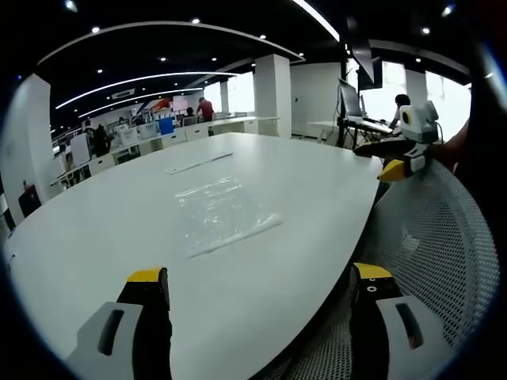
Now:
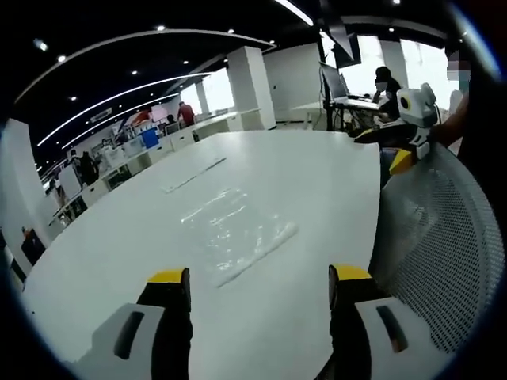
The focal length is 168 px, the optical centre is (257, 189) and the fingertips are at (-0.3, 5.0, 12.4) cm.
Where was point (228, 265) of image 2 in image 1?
[207, 242]
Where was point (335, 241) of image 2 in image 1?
[316, 238]
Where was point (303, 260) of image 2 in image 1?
[279, 248]
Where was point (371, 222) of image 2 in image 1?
[357, 227]
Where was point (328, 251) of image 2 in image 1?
[306, 245]
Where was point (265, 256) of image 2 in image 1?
[245, 239]
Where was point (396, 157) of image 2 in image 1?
[387, 165]
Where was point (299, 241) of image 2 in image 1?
[280, 232]
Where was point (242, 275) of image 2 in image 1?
[217, 251]
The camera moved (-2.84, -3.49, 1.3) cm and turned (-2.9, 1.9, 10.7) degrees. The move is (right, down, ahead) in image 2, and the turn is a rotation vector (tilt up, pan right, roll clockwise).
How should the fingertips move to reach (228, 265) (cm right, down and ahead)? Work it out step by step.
Match in image 1: (207, 242)
Lens distortion: too large to triangulate
Estimated depth ≈ 24.7 cm
Right of the camera ≈ -4.7 cm
Down from the camera ≈ 12.1 cm
Offset = (right, down, depth) - fingertips = (-4.7, 12.1, 24.7) - (-0.3, 5.0, 12.4) = (-4.4, 7.1, 12.3) cm
If I closed now, would that point be between the fingertips? no
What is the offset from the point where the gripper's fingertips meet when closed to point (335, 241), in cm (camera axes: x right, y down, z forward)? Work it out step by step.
Match in image 1: (316, 238)
Lens distortion: too large to triangulate
Estimated depth ≈ 24.3 cm
Right of the camera ≈ 12.6 cm
Down from the camera ≈ 8.3 cm
Offset = (right, down, depth) - fingertips = (12.6, 8.3, 24.3) - (-0.3, 5.0, 12.4) = (12.9, 3.3, 11.9) cm
If I closed now, would that point be between the fingertips? no
